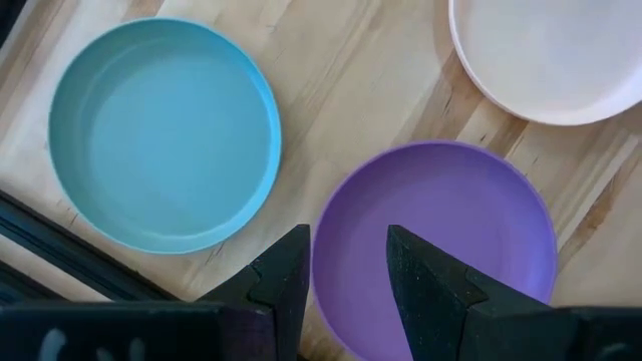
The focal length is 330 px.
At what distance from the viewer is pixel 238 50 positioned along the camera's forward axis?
0.251m

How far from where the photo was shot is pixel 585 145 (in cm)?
27.5

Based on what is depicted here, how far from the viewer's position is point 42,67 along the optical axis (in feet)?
0.888

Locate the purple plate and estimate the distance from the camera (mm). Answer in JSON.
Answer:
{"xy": [456, 206], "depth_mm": 276}

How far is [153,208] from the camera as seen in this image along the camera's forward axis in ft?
0.903

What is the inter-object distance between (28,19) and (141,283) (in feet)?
0.785

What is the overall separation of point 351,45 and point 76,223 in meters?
0.282

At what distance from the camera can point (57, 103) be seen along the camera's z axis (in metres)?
0.256

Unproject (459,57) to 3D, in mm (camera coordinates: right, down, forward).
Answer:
(108, -99, 255)

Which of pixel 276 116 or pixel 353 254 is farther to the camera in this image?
pixel 353 254

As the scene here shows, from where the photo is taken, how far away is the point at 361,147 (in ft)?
0.904

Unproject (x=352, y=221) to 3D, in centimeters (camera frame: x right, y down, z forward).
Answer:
(2.5, 3.2, 27.2)

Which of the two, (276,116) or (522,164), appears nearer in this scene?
(276,116)

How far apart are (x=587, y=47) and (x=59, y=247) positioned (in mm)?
472

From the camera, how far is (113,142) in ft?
0.893

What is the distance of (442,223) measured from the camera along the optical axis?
0.278 metres

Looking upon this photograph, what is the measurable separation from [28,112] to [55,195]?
0.073m

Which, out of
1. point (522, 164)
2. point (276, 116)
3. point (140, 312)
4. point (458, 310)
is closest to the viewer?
point (140, 312)

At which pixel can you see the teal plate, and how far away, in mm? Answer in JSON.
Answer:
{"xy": [166, 131], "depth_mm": 272}
